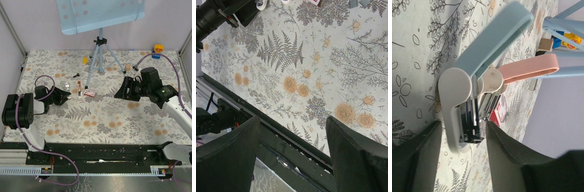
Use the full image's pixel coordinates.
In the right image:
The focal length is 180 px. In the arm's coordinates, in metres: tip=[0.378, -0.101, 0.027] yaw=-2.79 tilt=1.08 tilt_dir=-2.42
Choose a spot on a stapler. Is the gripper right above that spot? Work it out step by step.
Stapler: at (454, 86)
Going straight down, the gripper lands at: (463, 122)
Error right in the image ~ -0.007 m
Error up in the image ~ 0.034 m
Image right, in the arm's axes = (cos(yaw), sin(yaw)) = (cos(-2.79), sin(-2.79)) = (-0.939, -0.344)
Image up, in the arm's axes = (-sin(yaw), cos(yaw)) = (0.344, -0.939)
Move = error right * image right + error up * image up = -0.007 * (-0.939, -0.344) + 0.034 * (0.344, -0.939) = (0.018, -0.030) m
New position = tip + move = (0.378, -0.101) + (0.018, -0.030) = (0.396, -0.131) m
Distance to move = sqrt(0.018**2 + (-0.030)**2) = 0.035 m
Lined up (within 0.02 m)? 0.035 >= 0.02, so no
